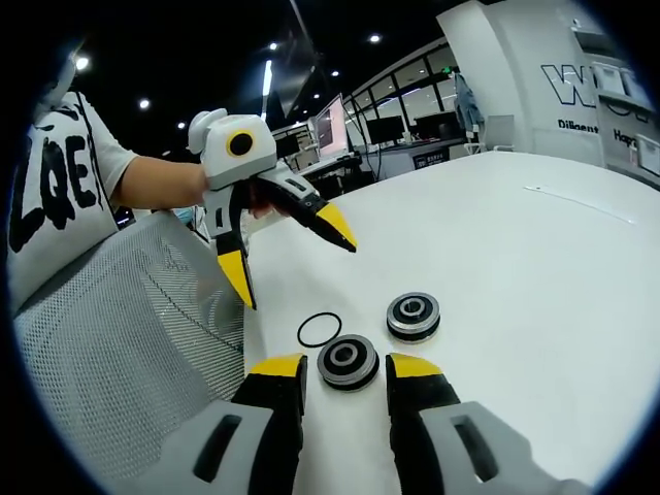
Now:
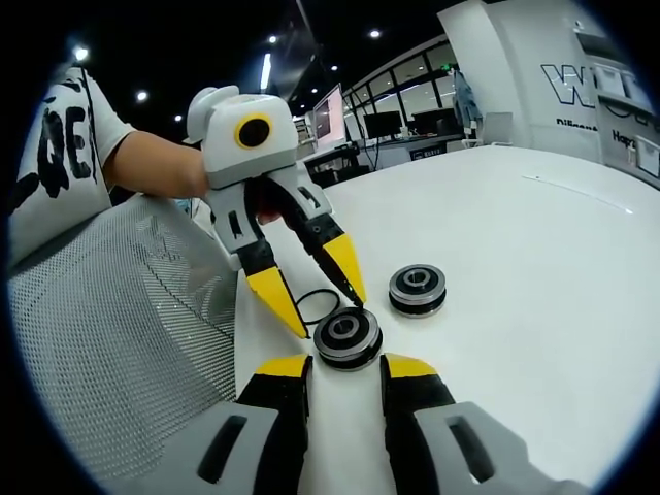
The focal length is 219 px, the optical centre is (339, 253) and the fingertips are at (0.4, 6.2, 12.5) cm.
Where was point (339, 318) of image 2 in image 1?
[340, 345]
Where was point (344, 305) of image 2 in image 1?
[345, 332]
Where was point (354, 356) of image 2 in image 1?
[354, 381]
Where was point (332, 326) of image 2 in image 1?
[333, 353]
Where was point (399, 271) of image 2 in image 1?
[396, 300]
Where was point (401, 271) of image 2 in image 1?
[398, 300]
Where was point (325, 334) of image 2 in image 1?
[327, 360]
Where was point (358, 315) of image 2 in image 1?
[357, 342]
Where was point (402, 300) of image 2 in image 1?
[399, 329]
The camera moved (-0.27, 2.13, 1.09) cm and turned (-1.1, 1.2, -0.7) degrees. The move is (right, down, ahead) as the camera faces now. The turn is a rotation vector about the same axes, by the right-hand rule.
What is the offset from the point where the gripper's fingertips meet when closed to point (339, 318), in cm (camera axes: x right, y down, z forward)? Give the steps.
Same point in image 1: (340, 345)
Lens distortion: too large to triangulate
Depth by eye ~ 14.1 cm
Right of the camera = (x - centre x) * depth / focal length = (339 - 339) * 14.1 / 219 = 0.0 cm
Down from the camera = (y - centre y) * depth / focal length = (318 - 253) * 14.1 / 219 = 4.2 cm
From the fingertips = (right, down, depth) - fingertips = (0.0, 4.2, 14.1) - (0.4, 6.2, 12.5) = (-0.4, -2.0, 1.6) cm
Between the fingers? no
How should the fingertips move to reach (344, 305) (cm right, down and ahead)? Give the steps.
Same point in image 1: (345, 332)
Lens distortion: too large to triangulate
Depth by eye ~ 18.0 cm
Right of the camera = (x - centre x) * depth / focal length = (344 - 339) * 18.0 / 219 = 0.4 cm
Down from the camera = (y - centre y) * depth / focal length = (305 - 253) * 18.0 / 219 = 4.3 cm
From the fingertips = (right, down, depth) - fingertips = (0.4, 4.3, 18.0) - (0.4, 6.2, 12.5) = (0.0, -1.9, 5.5) cm
Between the fingers? no
